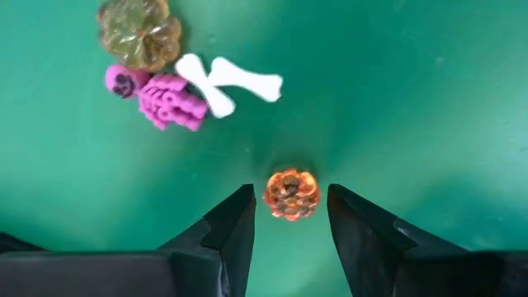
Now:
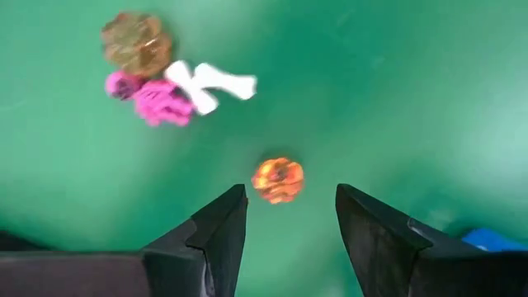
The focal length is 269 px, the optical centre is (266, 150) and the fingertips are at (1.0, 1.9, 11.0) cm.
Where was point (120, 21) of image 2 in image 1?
[119, 0]
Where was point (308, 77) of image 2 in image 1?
[345, 76]
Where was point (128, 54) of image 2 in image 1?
[129, 43]
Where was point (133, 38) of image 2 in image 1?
[135, 23]
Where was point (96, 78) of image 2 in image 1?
[94, 71]
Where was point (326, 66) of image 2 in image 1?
[370, 63]
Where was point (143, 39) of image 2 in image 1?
[148, 25]
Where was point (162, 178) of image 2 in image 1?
[167, 186]
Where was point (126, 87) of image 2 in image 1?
[129, 83]
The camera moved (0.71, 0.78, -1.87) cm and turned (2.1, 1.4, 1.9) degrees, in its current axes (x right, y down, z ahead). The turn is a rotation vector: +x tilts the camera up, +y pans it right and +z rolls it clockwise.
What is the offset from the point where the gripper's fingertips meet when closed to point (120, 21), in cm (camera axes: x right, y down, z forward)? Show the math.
Same point in image 1: (119, 0)
Lens distortion: small
With the camera's turn undone = (119, 0) rotated by (-2.1, -1.4, -1.9) degrees = (109, 16)
Shift in x = 109 - 120 = -11 px
Pixels from centre = 109 - 266 = -157 px
Depth = (focal length · move right - pixels from centre · move ahead) / shift = (269 · 0.71 - (-157) · (-1.87)) / (-11) = (190.99 - 293.59) / (-11) = -102.6 / (-11) = 9.3 cm
Right of the camera ≈ -5.2 cm
Down from the camera ≈ -4.6 cm
Offset = (right, down, depth) - fingertips = (-5.2, -4.6, 9.3) - (1.0, 1.9, 11.0) = (-6.2, -6.5, -1.7) cm
Would the fingertips close on that exact spot? no
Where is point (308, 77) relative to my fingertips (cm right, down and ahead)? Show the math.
Same point in image 1: (345, 76)
Lens distortion: small
With the camera's turn undone = (345, 76) rotated by (-2.1, -1.4, -1.9) degrees = (335, 85)
Shift in x = 335 - 308 = 27 px
Pixels from centre = 335 - 266 = 69 px
Depth = (focal length · move right - pixels from centre · move ahead) / shift = (269 · 0.71 - 69 · (-1.87)) / 27 = (190.99 - (-129.03)) / 27 = 320.02 / 27 = 11.9 cm
Right of the camera = (x - centre x) · depth / focal length = (308 - 266) · 11.9 / 269 = 1.9 cm
Down from the camera = (y - centre y) · depth / focal length = (77 - 150) · 11.9 / 269 = -3.2 cm
Offset = (right, down, depth) - fingertips = (1.9, -3.2, 11.9) - (1.0, 1.9, 11.0) = (0.9, -5.1, 0.9) cm
Would the fingertips close on that exact spot? no
